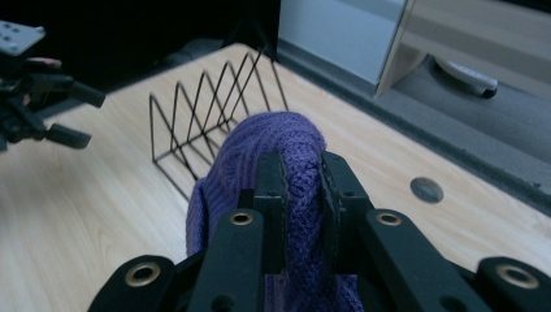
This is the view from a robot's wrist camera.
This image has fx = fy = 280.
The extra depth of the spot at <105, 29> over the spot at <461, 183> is 0.89 meters.
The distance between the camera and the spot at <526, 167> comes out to 1.27 meters.
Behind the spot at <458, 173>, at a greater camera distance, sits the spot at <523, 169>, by 0.80 meters.
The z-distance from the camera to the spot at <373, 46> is 1.43 meters.
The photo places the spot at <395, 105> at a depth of 1.53 meters.
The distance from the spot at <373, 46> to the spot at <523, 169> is 0.89 meters.
